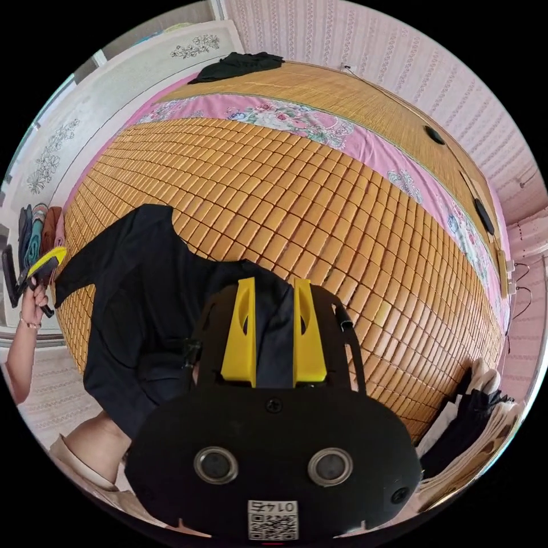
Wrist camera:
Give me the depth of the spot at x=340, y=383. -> About 5.4 centimetres
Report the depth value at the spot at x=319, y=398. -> About 4.5 centimetres
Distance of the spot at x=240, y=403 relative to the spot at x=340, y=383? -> About 4.0 centimetres
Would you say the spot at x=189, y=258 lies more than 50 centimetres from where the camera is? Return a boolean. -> False
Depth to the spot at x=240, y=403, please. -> About 4.3 centimetres
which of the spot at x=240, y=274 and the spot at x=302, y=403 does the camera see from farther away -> The spot at x=240, y=274
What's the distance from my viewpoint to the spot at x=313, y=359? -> About 6.4 centimetres
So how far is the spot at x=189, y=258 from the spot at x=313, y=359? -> About 26.5 centimetres
